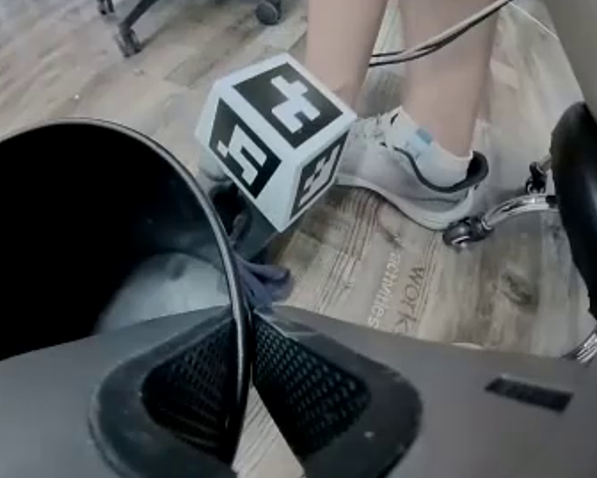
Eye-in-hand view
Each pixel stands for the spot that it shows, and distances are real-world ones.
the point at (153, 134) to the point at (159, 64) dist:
232 mm
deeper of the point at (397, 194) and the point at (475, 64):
The point at (397, 194)
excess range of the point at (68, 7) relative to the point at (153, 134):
179 mm
